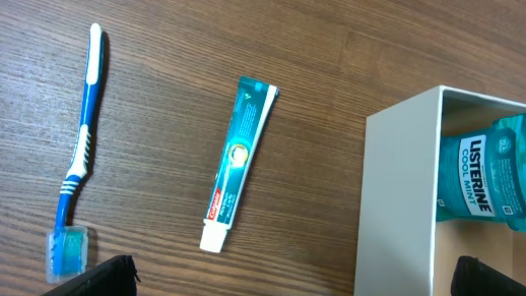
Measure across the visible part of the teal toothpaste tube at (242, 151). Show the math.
Real span ≈ 14.1 cm
Opposite edges: (217, 251), (260, 81)
Span in pixels = sqrt((260 - 217)^2 + (251 - 81)^2) = 175 px
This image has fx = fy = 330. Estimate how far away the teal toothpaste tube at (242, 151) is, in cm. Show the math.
Depth = focal length * real span / span in pixels = 330 * 14.1 / 175 = 26.6 cm
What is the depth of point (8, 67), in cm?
23.5
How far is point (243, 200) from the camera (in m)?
0.272
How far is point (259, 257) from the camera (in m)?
0.271
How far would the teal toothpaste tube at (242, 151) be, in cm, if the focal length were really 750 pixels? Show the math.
Depth = focal length * real span / span in pixels = 750 * 14.1 / 175 = 60.4 cm
